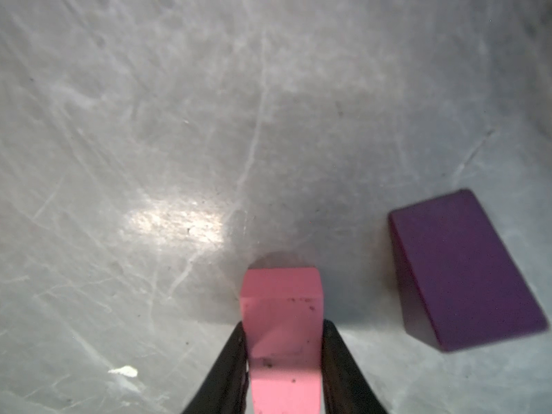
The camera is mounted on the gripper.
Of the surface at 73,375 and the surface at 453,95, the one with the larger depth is the surface at 73,375.
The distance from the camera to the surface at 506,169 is 7.5 centimetres.
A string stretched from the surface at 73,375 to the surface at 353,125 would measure 16.7 centimetres.
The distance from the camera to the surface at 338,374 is 6.8 centimetres.
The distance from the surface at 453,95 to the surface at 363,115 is 2.7 centimetres.
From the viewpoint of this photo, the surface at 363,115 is 7.1 centimetres away.
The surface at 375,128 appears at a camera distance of 7.2 centimetres.
